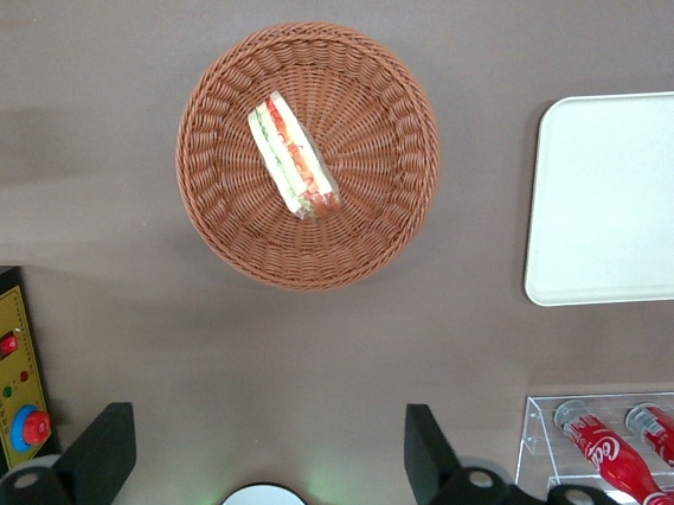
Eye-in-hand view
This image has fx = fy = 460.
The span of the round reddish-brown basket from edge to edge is 0.289 m.
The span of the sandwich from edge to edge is 0.053 m.
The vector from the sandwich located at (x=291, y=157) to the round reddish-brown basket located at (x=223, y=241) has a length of 0.141 m.
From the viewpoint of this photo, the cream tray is 0.580 m away.
